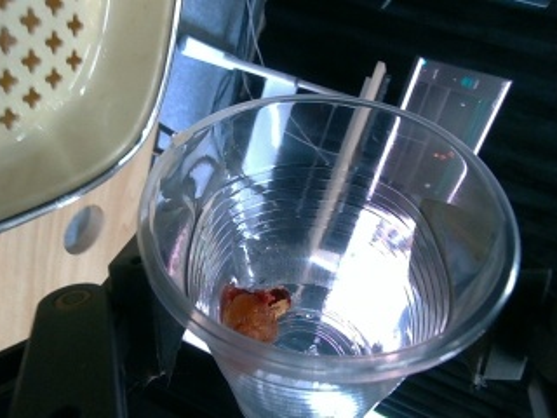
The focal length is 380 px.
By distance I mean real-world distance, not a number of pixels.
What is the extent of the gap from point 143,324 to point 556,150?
2.34 metres

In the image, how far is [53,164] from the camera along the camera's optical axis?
13.1 cm

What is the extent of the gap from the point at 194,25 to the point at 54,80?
1.51 m

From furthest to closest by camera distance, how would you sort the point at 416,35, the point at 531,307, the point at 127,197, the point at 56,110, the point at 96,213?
1. the point at 416,35
2. the point at 127,197
3. the point at 96,213
4. the point at 56,110
5. the point at 531,307

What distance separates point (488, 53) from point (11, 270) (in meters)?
2.16

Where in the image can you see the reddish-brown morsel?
(253, 312)

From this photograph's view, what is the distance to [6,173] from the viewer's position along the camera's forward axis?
0.12 m

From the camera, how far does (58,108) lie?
0.14 meters

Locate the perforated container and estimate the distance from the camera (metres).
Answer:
(32,105), 0.131 metres

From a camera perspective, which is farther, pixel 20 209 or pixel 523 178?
pixel 523 178

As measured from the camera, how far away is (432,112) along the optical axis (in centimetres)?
158.7

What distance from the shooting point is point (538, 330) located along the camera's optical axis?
72 millimetres

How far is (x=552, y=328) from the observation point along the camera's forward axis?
2.70 inches

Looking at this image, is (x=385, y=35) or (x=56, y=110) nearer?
(x=56, y=110)

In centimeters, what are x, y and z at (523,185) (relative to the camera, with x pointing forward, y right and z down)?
(198.2, 126.7, -12.2)

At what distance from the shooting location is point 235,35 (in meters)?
1.82

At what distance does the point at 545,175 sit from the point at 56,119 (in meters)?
2.32

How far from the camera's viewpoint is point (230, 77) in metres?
1.93

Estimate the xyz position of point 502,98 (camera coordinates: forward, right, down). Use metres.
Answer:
(1.517, 0.888, -0.440)

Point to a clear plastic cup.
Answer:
[328, 253]
